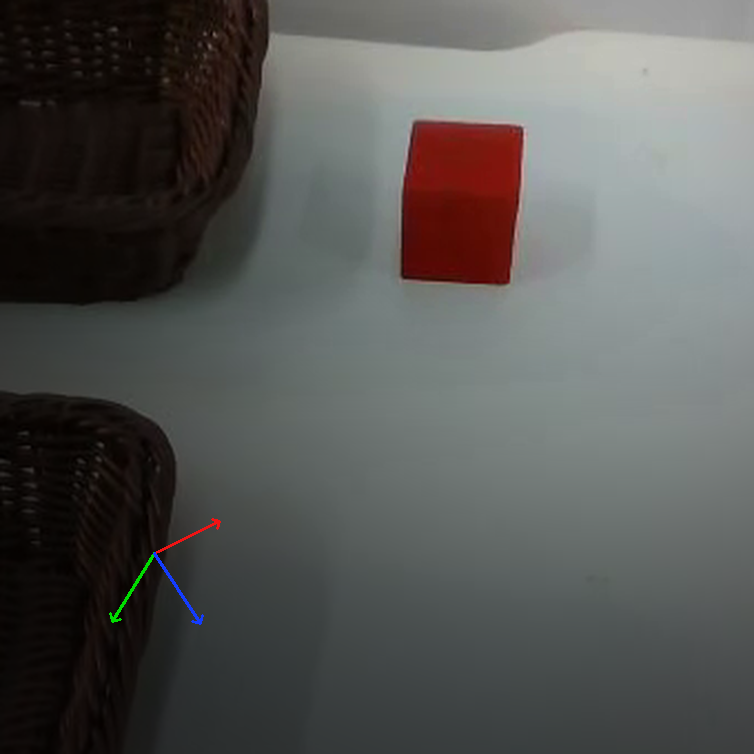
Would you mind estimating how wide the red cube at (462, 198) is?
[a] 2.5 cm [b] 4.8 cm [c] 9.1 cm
b
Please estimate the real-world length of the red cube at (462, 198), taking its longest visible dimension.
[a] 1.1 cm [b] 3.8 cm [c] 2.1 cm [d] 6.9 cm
d
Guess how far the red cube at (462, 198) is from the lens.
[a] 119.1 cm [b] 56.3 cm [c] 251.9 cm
b
